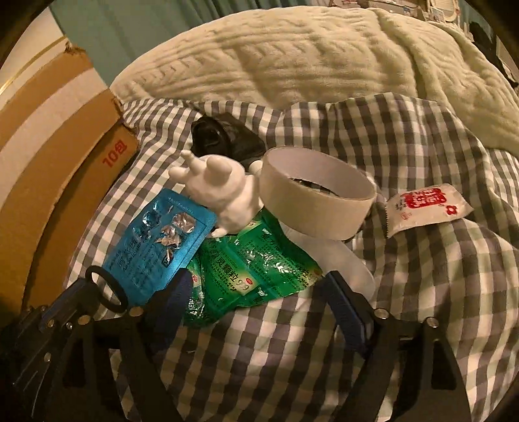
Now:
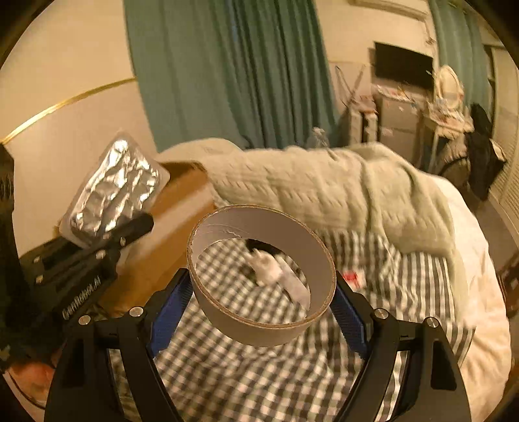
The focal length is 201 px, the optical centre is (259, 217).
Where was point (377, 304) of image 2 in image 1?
[518, 266]
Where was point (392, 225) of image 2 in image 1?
[456, 91]
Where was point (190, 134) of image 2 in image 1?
hidden
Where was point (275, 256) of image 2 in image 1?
[250, 162]
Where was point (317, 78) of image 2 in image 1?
out of view
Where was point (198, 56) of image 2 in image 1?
out of view
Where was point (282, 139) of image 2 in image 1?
hidden
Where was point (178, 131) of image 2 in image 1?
hidden
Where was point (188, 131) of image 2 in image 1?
hidden
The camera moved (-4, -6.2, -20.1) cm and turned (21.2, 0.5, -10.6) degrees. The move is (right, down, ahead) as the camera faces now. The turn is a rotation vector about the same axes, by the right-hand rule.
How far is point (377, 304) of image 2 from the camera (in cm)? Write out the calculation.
In image 1: (518, 266)
Lens distortion: too large to triangulate
Estimated depth ≈ 21.2 cm
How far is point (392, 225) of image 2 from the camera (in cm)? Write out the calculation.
In image 1: (456, 91)
Lens distortion: too large to triangulate
Estimated depth ≈ 32.7 cm
